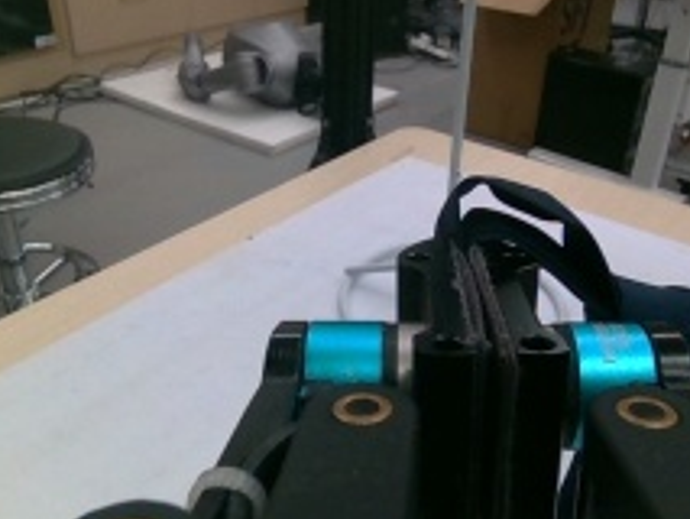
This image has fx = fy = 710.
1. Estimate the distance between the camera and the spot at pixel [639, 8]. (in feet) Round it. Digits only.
11
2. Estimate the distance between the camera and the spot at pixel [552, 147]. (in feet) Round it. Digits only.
7
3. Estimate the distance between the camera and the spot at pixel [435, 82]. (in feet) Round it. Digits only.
10
